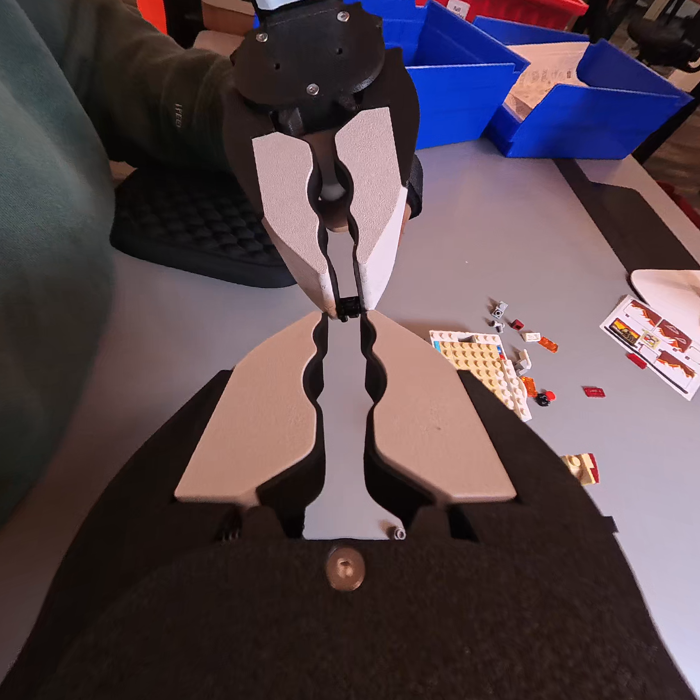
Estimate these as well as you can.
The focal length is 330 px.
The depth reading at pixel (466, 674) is 4.2 centimetres.
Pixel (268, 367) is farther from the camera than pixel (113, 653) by 5.3 centimetres.
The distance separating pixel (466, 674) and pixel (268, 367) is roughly 7.5 centimetres.
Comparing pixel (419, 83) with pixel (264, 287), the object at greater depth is pixel (419, 83).
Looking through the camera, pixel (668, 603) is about 22.2 centimetres away.
